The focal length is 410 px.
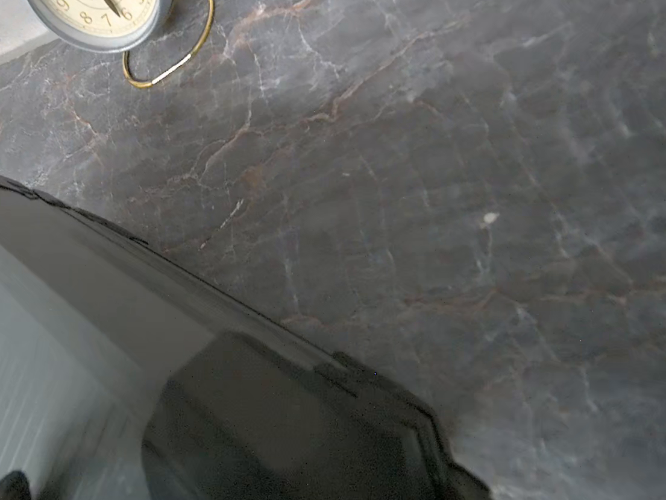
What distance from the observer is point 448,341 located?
161mm

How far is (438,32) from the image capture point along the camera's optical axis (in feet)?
0.628

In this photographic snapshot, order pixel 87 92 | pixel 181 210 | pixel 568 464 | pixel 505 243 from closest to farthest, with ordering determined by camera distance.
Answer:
1. pixel 568 464
2. pixel 505 243
3. pixel 181 210
4. pixel 87 92

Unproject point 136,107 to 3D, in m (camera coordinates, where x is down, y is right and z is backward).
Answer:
(-0.089, -0.132, -0.252)

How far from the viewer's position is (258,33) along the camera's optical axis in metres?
0.228

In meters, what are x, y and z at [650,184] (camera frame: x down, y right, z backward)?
(-0.019, 0.097, -0.155)

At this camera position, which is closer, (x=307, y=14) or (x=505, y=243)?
(x=505, y=243)

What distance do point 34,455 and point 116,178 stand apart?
8.05 inches

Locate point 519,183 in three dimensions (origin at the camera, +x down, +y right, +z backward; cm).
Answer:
(-2.2, 6.5, -16.7)

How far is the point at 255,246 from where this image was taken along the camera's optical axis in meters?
0.198

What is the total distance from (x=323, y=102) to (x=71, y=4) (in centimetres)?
14.8

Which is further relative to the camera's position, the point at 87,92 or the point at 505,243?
the point at 87,92

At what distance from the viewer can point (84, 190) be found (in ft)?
0.830

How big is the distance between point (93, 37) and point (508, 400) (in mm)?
265

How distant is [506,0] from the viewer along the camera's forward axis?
0.608ft

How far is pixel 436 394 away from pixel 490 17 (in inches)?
5.61

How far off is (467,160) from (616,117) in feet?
0.149

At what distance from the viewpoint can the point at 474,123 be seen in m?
0.178

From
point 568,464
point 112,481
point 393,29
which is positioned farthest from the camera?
point 393,29

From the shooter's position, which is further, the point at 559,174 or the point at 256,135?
the point at 256,135

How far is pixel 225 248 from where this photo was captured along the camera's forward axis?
0.668ft

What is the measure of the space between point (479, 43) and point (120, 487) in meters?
0.193

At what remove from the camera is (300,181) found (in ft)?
0.648
